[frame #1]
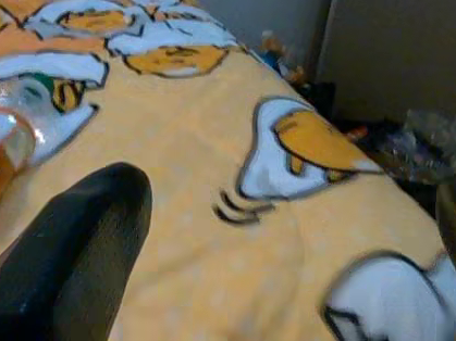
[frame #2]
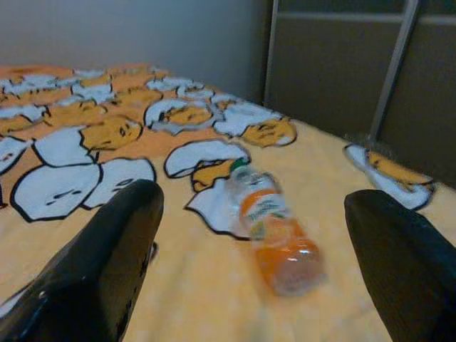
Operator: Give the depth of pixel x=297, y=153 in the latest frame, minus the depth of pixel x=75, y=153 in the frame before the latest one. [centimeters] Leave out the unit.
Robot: 13.1
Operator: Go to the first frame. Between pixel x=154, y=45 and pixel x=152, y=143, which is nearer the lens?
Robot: pixel x=152, y=143
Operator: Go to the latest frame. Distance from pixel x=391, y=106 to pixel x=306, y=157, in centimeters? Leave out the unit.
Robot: 78.5
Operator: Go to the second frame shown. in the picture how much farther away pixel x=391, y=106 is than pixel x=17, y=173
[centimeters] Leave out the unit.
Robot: 65.1
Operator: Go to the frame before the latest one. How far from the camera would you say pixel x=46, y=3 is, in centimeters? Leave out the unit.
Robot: 71.3
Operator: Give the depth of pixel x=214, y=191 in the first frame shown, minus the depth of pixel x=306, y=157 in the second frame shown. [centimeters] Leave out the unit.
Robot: -13.9
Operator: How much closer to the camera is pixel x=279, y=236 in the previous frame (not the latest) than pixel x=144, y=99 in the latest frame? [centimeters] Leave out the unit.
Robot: 43.8
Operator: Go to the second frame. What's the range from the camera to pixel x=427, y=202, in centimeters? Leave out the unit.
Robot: 38.9
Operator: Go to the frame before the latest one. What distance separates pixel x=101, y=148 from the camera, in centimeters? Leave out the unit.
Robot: 36.6
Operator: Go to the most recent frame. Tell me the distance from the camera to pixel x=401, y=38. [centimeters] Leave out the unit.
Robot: 97.1
